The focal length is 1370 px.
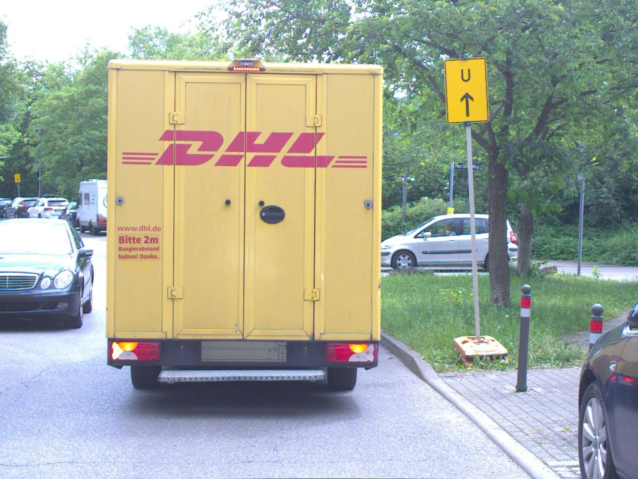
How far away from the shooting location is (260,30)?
19.1 m

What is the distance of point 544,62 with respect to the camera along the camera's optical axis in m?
17.0

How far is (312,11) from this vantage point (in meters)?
18.3

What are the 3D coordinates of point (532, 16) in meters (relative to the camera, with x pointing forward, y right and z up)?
(15.92, 2.49, 2.59)

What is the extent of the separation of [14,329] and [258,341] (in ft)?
27.4

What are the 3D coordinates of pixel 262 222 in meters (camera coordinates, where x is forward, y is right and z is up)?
(10.12, -0.42, 0.12)

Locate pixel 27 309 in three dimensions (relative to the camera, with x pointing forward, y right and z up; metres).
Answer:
(17.69, -3.77, -0.90)

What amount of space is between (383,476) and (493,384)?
14.4ft

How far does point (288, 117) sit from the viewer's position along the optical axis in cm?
1013

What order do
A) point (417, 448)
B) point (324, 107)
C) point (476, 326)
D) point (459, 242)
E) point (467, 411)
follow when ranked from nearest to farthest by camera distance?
1. point (417, 448)
2. point (324, 107)
3. point (467, 411)
4. point (476, 326)
5. point (459, 242)

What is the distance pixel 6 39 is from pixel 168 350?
3010 centimetres

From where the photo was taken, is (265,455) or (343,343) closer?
(265,455)

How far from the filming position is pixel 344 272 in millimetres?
10174

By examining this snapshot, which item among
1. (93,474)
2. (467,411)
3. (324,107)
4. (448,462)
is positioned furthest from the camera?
(467,411)

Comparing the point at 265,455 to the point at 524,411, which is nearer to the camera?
the point at 265,455

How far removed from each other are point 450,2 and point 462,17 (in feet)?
0.75

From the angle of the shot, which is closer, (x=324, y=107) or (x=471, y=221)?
(x=324, y=107)

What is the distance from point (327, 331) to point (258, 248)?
2.63ft

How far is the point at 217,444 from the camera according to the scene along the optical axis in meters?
9.11

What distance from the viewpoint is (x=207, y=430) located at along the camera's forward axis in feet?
31.7

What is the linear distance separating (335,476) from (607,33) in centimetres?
950

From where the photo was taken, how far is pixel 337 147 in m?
10.1

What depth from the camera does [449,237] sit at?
35.6m
